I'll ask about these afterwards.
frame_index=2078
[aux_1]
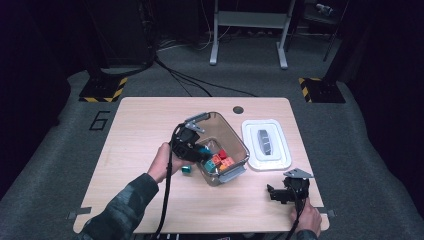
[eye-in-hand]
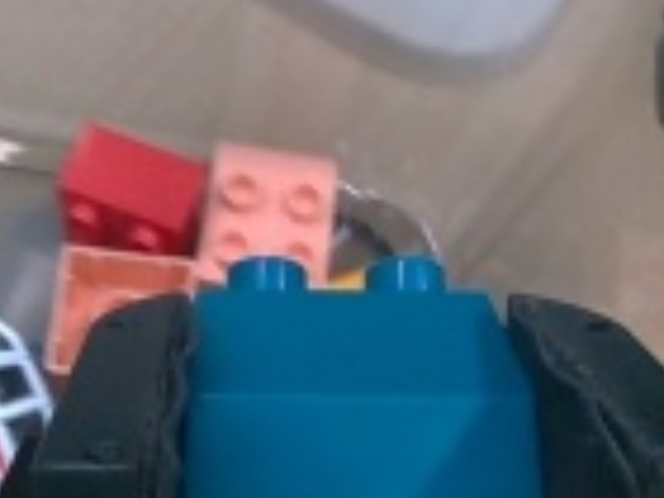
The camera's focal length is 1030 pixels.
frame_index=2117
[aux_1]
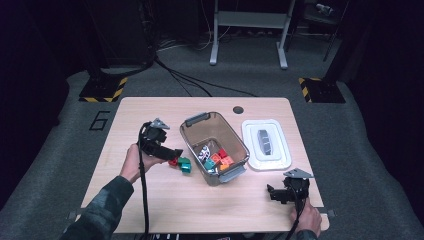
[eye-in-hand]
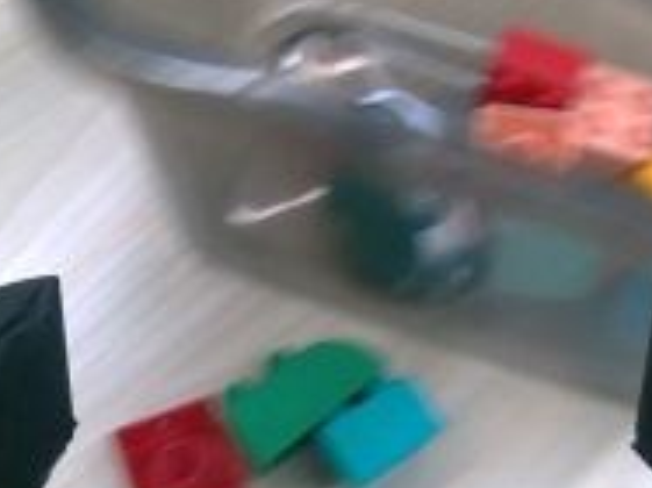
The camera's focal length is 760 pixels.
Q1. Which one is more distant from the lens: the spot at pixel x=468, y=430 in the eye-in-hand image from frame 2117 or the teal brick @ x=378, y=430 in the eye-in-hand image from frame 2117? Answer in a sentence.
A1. Looking at the spot at pixel x=468, y=430 in the eye-in-hand image from frame 2117 and the teal brick @ x=378, y=430 in the eye-in-hand image from frame 2117, the one further back is the spot at pixel x=468, y=430 in the eye-in-hand image from frame 2117.

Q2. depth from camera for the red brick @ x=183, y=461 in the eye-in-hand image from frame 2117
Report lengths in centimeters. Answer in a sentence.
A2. The red brick @ x=183, y=461 in the eye-in-hand image from frame 2117 is at a depth of 21.7 cm.

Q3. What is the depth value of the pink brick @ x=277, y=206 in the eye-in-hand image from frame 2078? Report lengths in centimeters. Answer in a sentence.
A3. The camera sees the pink brick @ x=277, y=206 in the eye-in-hand image from frame 2078 at a depth of 26.3 cm.

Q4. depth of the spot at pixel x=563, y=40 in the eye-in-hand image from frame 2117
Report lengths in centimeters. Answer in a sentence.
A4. From the lens, the spot at pixel x=563, y=40 in the eye-in-hand image from frame 2117 is about 32.1 cm away.

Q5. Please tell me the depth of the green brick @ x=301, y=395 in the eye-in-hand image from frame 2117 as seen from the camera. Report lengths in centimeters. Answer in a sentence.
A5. The z-distance from the camera to the green brick @ x=301, y=395 in the eye-in-hand image from frame 2117 is 21.6 cm.

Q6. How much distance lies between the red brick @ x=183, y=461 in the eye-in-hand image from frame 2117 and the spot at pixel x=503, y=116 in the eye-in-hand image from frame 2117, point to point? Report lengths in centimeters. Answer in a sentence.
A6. Taking depth into account, the red brick @ x=183, y=461 in the eye-in-hand image from frame 2117 and the spot at pixel x=503, y=116 in the eye-in-hand image from frame 2117 are 15.9 cm apart.

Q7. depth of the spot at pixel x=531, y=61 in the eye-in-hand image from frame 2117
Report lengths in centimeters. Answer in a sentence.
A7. The spot at pixel x=531, y=61 in the eye-in-hand image from frame 2117 is at a depth of 27.0 cm.

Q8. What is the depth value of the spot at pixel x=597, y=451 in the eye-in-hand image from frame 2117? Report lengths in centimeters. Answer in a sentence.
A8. From the lens, the spot at pixel x=597, y=451 in the eye-in-hand image from frame 2117 is about 24.9 cm away.

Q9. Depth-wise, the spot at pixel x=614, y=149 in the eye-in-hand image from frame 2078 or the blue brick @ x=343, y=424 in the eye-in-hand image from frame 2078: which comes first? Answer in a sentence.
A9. Comparing how far the spot at pixel x=614, y=149 in the eye-in-hand image from frame 2078 and the blue brick @ x=343, y=424 in the eye-in-hand image from frame 2078 are from the camera, the nearer is the blue brick @ x=343, y=424 in the eye-in-hand image from frame 2078.

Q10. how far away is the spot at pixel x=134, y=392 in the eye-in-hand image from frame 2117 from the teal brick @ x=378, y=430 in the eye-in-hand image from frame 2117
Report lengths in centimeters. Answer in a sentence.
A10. From the teal brick @ x=378, y=430 in the eye-in-hand image from frame 2117 to the spot at pixel x=134, y=392 in the eye-in-hand image from frame 2117 it is 8.3 cm.

